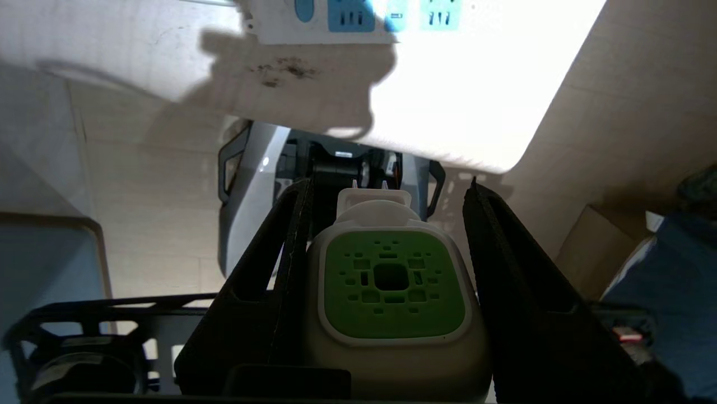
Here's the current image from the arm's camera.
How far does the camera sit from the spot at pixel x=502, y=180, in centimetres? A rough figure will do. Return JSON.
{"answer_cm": 128}

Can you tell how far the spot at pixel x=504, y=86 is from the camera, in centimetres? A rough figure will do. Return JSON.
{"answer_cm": 34}

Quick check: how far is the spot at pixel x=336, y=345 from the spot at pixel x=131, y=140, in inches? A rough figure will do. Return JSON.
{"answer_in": 48}

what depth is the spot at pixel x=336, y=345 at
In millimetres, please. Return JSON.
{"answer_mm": 79}

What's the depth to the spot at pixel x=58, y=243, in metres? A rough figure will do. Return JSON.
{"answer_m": 1.09}

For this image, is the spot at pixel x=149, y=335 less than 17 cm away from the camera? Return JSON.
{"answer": false}

